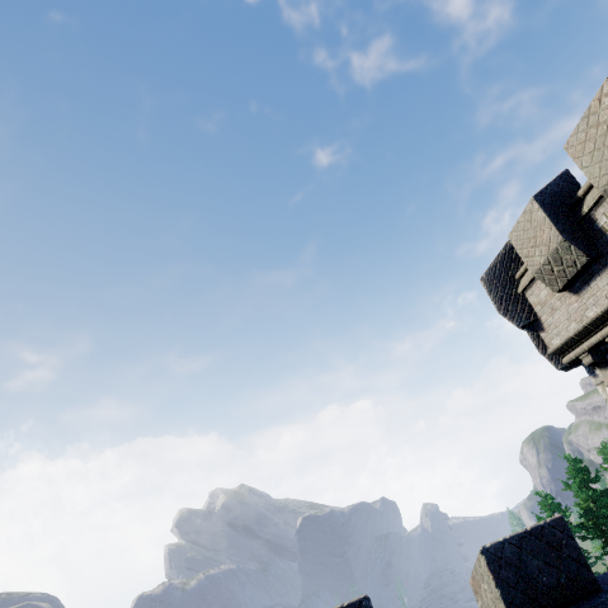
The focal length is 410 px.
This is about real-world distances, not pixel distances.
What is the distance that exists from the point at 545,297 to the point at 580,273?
4.93ft

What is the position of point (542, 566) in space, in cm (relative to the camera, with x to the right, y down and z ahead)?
(327, 359, 510)

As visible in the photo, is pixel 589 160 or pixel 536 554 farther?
pixel 589 160

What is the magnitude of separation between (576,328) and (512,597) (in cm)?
598

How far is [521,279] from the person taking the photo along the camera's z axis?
33.9 ft

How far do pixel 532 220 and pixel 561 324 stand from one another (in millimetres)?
2624

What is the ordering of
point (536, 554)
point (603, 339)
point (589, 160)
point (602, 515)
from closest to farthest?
point (536, 554)
point (589, 160)
point (603, 339)
point (602, 515)

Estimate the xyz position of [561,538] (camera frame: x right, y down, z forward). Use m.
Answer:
(3.63, 3.30, 5.24)

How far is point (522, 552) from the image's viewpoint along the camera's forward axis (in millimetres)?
5194

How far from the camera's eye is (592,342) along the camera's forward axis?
8406 millimetres

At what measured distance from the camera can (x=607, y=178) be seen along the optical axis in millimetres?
6558

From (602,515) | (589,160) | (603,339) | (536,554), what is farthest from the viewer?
(602,515)

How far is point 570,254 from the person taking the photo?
310 inches

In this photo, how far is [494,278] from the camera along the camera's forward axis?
10.8 meters

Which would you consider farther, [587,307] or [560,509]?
[560,509]

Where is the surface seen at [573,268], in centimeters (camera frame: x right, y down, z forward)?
(560, -71, 800)

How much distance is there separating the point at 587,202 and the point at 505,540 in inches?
252

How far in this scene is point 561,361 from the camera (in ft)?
31.2

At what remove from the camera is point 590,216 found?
7649 millimetres

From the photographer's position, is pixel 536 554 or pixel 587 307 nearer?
pixel 536 554

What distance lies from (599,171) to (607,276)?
2.14 m

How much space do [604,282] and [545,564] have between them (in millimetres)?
5465

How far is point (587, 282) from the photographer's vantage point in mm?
8106
